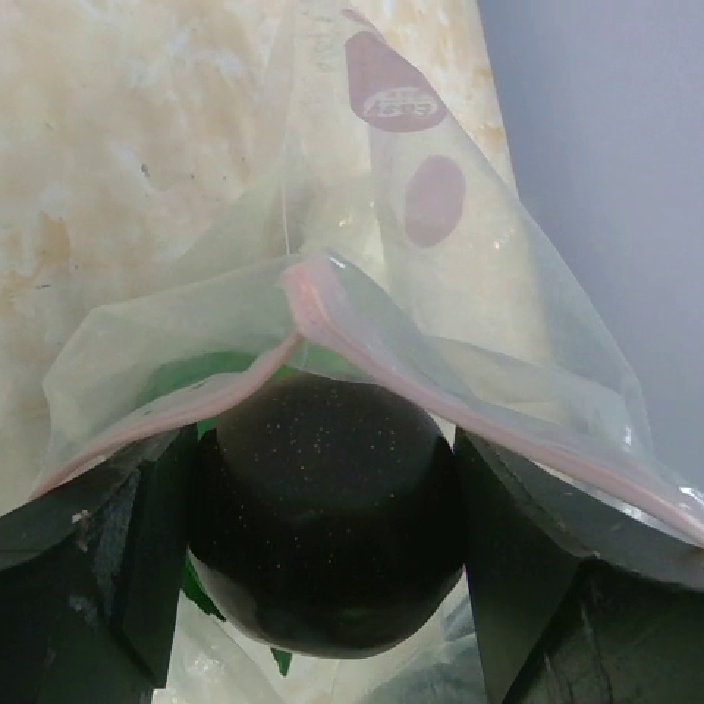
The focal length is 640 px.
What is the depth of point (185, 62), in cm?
30.6
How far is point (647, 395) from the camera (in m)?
0.591
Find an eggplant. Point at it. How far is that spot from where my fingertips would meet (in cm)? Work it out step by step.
Where the fingertips would meet: at (322, 434), depth ≈ 14.9 cm
Eggplant: at (327, 506), depth ≈ 11.5 cm
Ahead = object depth − fingertip depth = 11.5 − 14.9 = -3.4 cm
Right of the fingertips ≈ 0.1 cm
Down from the fingertips ≈ 0.9 cm
Straight-line distance = √(ahead² + right² + down²) = √((-3.4)² + 0.1² + 0.9²) = 3.5 cm
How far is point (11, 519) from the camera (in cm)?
8.6
